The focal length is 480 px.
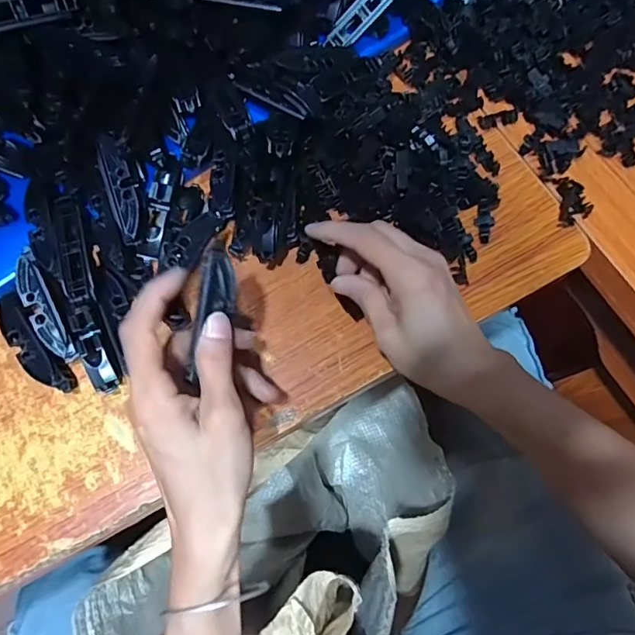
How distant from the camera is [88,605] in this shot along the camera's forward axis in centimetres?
40.1

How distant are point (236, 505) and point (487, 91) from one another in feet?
1.220

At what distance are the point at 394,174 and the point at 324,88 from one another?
8.5cm

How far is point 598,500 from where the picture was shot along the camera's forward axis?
291 mm

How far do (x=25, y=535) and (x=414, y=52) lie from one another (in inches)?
17.94

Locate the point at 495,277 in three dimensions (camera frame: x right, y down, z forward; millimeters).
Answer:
(128, -29, 353)

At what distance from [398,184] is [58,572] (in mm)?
468

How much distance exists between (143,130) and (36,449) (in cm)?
22.1

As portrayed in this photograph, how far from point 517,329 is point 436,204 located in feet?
0.883

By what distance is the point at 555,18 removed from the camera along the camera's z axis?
39.2 centimetres

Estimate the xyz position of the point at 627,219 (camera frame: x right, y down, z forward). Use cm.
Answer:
(23.8, -7.6, 37.9)

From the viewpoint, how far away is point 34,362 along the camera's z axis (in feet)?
1.000

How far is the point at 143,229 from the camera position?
0.328m

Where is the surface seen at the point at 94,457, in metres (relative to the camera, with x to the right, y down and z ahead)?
(-0.141, 0.088, 0.303)

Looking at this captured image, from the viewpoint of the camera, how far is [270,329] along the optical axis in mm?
336

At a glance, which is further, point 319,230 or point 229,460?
point 319,230

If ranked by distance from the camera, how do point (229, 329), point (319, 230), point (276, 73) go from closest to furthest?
point (229, 329)
point (319, 230)
point (276, 73)

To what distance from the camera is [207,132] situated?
34.1 centimetres

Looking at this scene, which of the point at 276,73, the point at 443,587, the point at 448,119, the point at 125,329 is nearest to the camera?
the point at 125,329

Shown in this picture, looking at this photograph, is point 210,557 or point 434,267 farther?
point 434,267

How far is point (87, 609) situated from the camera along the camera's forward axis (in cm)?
39.8

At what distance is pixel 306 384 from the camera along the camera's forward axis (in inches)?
12.80

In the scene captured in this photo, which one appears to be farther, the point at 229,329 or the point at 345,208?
the point at 345,208
